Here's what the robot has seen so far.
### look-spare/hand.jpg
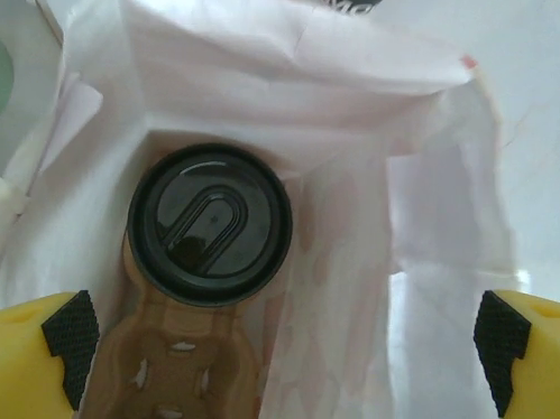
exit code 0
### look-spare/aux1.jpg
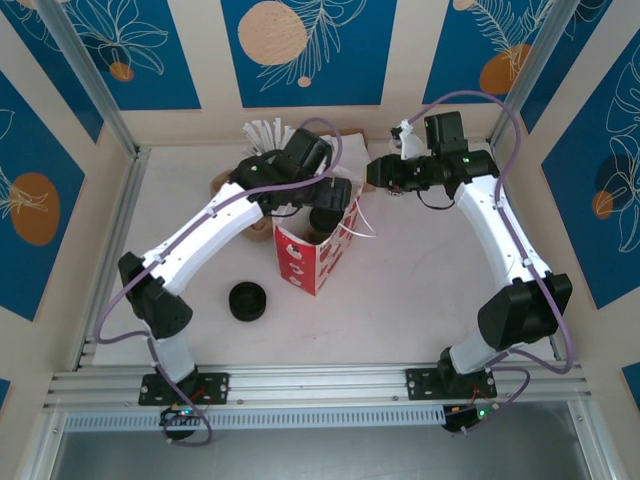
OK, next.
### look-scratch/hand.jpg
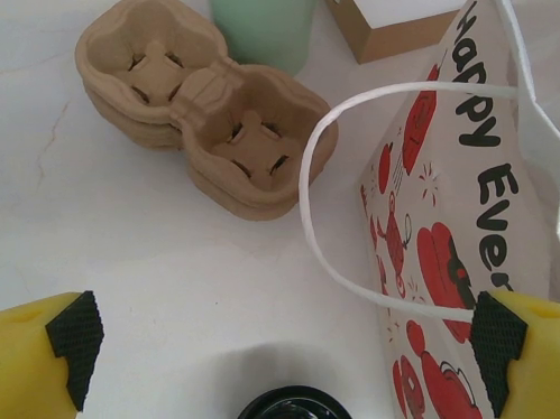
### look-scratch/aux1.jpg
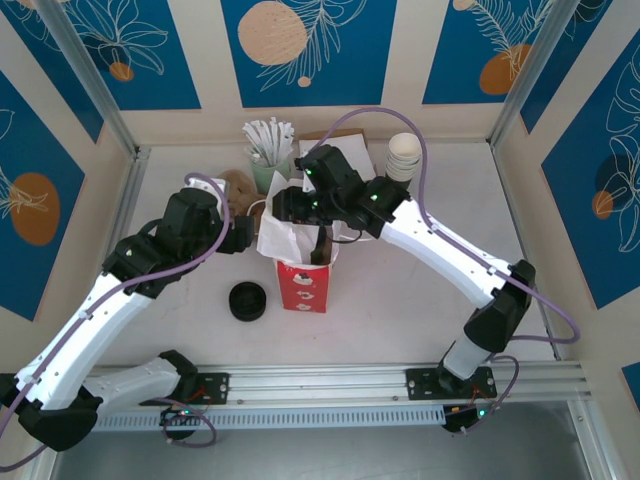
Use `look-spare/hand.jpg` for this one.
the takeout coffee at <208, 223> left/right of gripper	Left
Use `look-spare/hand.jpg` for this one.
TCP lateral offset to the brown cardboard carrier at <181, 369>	7.2cm to the left
